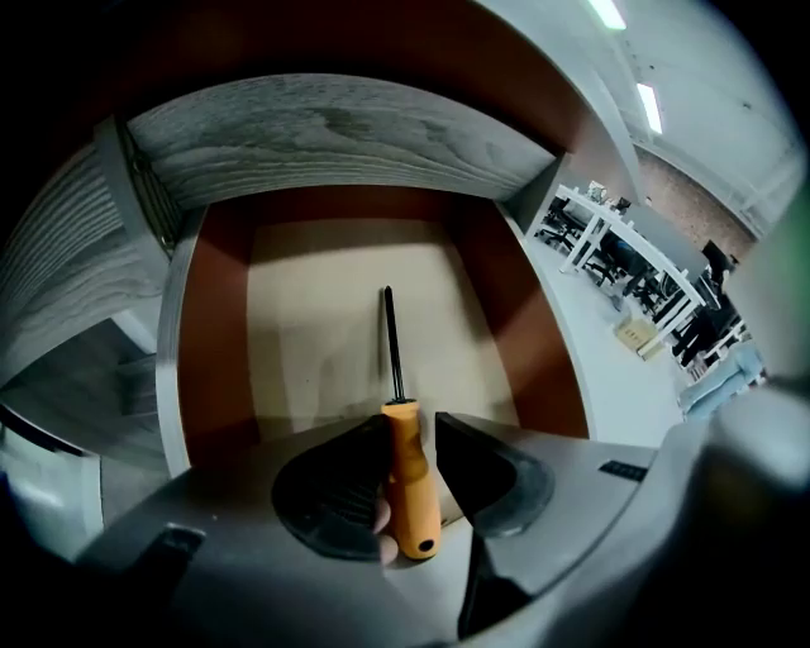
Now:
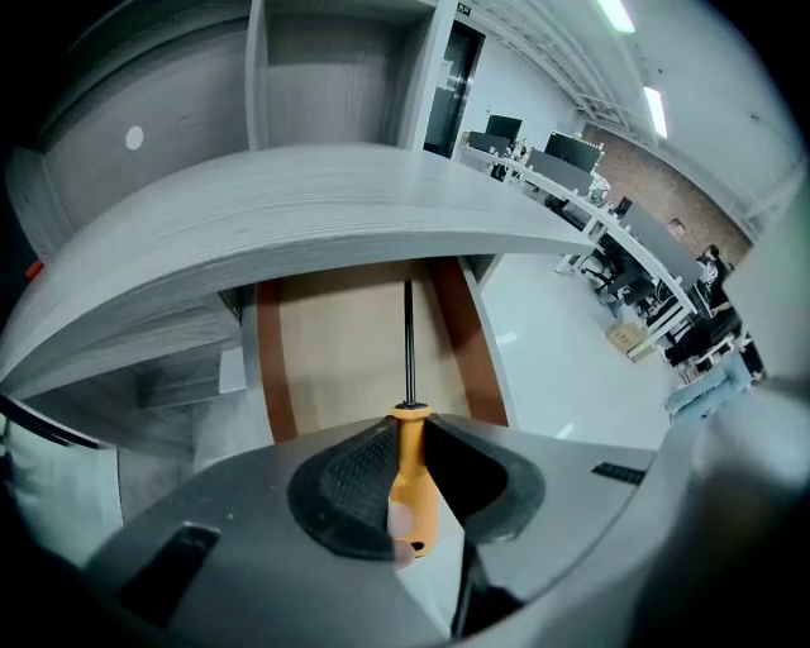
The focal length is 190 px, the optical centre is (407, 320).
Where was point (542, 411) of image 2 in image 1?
hidden
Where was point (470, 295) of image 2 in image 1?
[519, 248]
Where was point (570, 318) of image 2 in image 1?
[578, 317]
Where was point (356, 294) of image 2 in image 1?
[357, 255]
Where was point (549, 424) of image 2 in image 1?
hidden
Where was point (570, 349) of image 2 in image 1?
[581, 349]
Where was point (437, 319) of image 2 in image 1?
[467, 292]
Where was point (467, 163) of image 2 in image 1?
hidden
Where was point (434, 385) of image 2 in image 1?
[471, 381]
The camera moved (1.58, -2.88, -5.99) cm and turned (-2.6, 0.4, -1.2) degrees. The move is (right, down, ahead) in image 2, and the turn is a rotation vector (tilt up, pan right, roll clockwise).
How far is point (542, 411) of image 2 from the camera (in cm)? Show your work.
Same point in image 1: hidden, so can't triangulate
Estimated depth ≈ 77.8 cm
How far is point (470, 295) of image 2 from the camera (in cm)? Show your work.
Same point in image 1: (519, 248)
Lens distortion: too large to triangulate
Estimated depth ≈ 17.0 cm
